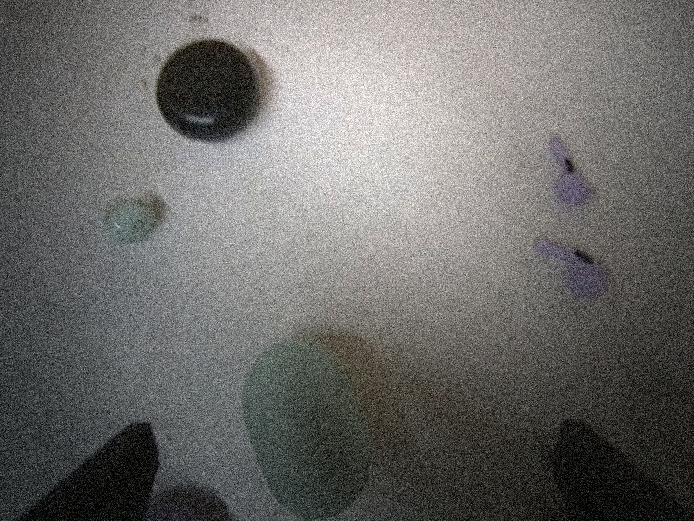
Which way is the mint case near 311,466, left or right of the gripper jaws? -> Left
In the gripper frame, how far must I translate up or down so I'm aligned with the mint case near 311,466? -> 7.3 cm down
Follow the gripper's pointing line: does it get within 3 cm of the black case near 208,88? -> No
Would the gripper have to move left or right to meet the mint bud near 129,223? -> Left
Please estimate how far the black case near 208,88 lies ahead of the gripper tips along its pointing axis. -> 13.5 cm
